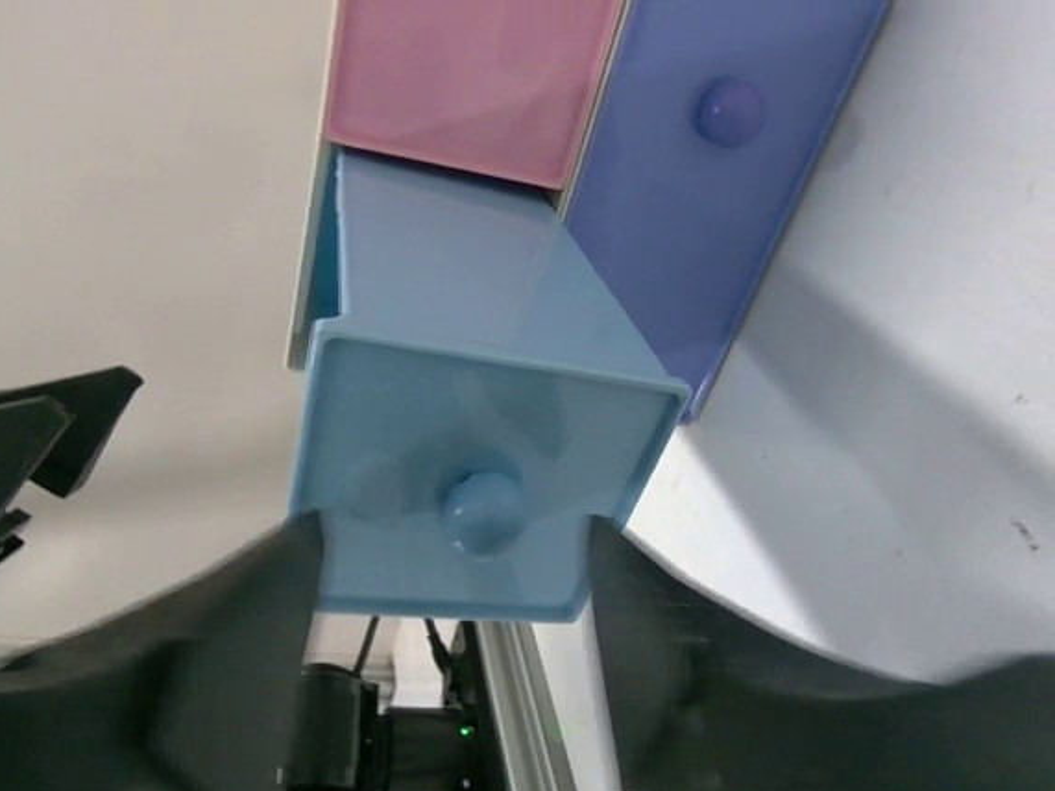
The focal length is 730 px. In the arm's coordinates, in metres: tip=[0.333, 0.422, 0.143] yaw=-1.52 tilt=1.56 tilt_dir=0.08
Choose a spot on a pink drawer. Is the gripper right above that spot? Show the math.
Pink drawer: pixel (464, 82)
Going straight down, the gripper lands at: (480, 536)
Offset right in the picture ≈ 0.029 m (measured parallel to the ground, though from here the point appears left of the landing spot)
Offset up in the picture ≈ 0.133 m
Picture right, in the arm's axes = (cos(yaw), sin(yaw)) = (cos(-1.52), sin(-1.52)) = (0.051, -0.999)
Picture up, in the arm's axes = (-sin(yaw), cos(yaw)) = (0.999, 0.051)
Move = offset right × picture right + offset up × picture up = 0.029 × (0.051, -0.999) + 0.133 × (0.999, 0.051) = (0.134, -0.022) m
Goal = tip + move = (0.333, 0.422) + (0.134, -0.022) = (0.467, 0.400) m
Distance to move = √(0.134² + (-0.022)²) = 0.136 m
Lined up (within 0.02 m)? 0.136 ≥ 0.02, so no
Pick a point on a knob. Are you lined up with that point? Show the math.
Knob: pixel (483, 509)
Going straight down, the gripper lands at: (480, 536)
Offset right in the picture ≈ 0.004 m
Offset up in the picture ≈ 0.004 m
Picture right, in the arm's axes = (cos(yaw), sin(yaw)) = (cos(-1.52), sin(-1.52)) = (0.051, -0.999)
Picture up, in the arm's axes = (-sin(yaw), cos(yaw)) = (0.999, 0.051)
Move = offset right × picture right + offset up × picture up = 0.004 × (0.051, -0.999) + 0.004 × (0.999, 0.051) = (0.004, -0.004) m
Goal = tip + move = (0.333, 0.422) + (0.004, -0.004) = (0.337, 0.418) m
Distance to move = √(0.004² + (-0.004)²) = 0.006 m
Lined up (within 0.02 m)? 0.006 < 0.02, so yes
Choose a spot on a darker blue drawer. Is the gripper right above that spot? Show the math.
Darker blue drawer: pixel (732, 167)
Going straight down, the gripper lands at: (480, 536)
Offset right in the picture ≈ 0.026 m
Offset up in the picture ≈ 0.136 m
Picture right, in the arm's axes = (cos(yaw), sin(yaw)) = (cos(-1.52), sin(-1.52)) = (0.051, -0.999)
Picture up, in the arm's axes = (-sin(yaw), cos(yaw)) = (0.999, 0.051)
Move = offset right × picture right + offset up × picture up = 0.026 × (0.051, -0.999) + 0.136 × (0.999, 0.051) = (0.137, -0.019) m
Goal = tip + move = (0.333, 0.422) + (0.137, -0.019) = (0.470, 0.403) m
Distance to move = √(0.137² + (-0.019)²) = 0.138 m
Lined up (within 0.02 m)? 0.138 ≥ 0.02, so no
